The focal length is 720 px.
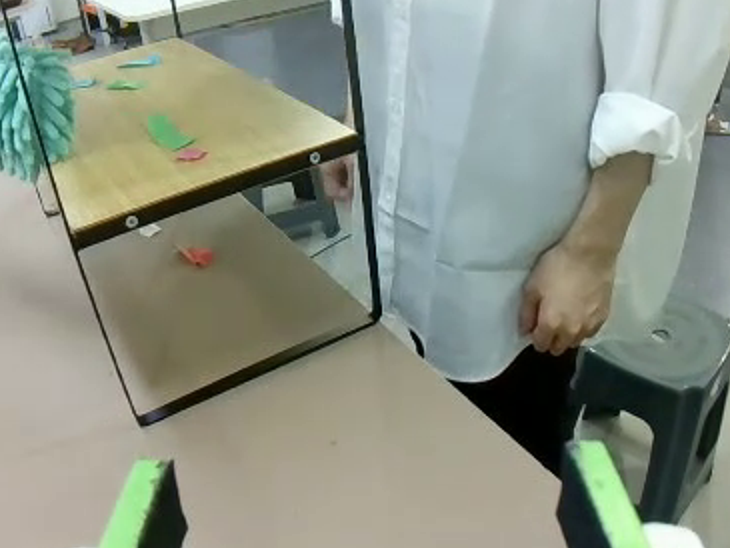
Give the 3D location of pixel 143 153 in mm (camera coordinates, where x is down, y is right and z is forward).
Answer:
(-86, -158, 492)

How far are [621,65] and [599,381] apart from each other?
2.350 feet

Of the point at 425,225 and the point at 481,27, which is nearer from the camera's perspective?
the point at 481,27

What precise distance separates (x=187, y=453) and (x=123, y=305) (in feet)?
0.667

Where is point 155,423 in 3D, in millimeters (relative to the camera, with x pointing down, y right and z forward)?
(108, -151, 496)

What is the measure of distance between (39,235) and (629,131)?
61.7cm

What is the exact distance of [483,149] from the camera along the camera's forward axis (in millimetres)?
646

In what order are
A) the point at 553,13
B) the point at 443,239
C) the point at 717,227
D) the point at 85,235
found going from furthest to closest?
the point at 717,227 > the point at 443,239 > the point at 553,13 > the point at 85,235

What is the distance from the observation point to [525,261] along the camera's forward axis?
69.9 centimetres

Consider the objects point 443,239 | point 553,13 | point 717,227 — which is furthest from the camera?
point 717,227

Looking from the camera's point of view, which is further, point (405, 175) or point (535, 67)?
point (405, 175)

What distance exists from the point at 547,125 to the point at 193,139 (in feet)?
1.015

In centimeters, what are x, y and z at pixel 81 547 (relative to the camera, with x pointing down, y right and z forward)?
(17.2, -17.7, 40.5)

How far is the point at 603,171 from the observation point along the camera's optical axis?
623 mm

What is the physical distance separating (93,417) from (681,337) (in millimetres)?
988

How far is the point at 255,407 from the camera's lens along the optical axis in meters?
0.503

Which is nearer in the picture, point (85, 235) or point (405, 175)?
point (85, 235)

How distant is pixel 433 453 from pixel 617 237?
297 millimetres

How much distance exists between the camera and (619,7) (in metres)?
0.544

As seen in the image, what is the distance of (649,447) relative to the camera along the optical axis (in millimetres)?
1426

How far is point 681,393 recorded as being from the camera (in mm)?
1072

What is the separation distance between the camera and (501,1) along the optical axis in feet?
1.875

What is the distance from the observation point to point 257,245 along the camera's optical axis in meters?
0.691
